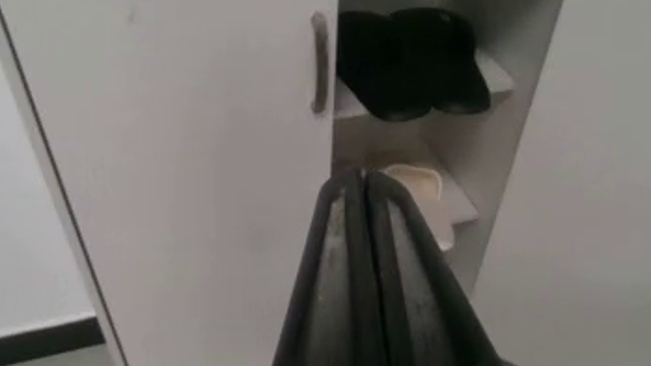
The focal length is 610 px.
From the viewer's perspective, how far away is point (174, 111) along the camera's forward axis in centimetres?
49.5

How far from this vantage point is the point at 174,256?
1.963 feet

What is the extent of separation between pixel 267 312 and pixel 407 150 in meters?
0.36

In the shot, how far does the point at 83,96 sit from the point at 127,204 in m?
0.12

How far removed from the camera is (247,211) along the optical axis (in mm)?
596

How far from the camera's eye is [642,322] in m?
0.75

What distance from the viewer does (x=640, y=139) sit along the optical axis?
618 millimetres

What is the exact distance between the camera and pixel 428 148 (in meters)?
0.96

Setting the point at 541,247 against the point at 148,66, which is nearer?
the point at 148,66

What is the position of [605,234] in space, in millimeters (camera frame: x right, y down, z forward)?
(317, 59, 696)

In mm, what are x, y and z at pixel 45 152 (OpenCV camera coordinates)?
(-217, -24, 472)

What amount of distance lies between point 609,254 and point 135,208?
0.53m

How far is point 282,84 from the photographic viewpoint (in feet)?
1.69

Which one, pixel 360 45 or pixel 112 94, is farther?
pixel 360 45

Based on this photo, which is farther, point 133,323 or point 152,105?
point 133,323

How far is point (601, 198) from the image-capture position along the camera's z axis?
67.4cm

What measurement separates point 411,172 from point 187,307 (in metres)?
0.35

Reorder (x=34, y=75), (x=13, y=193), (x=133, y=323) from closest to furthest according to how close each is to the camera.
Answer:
1. (x=34, y=75)
2. (x=133, y=323)
3. (x=13, y=193)

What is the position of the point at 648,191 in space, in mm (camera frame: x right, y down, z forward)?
(338, 9, 647)

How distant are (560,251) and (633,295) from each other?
0.10 metres

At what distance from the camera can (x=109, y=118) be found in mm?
479

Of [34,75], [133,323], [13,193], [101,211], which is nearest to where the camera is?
[34,75]

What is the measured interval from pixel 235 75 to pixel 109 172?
0.14 m
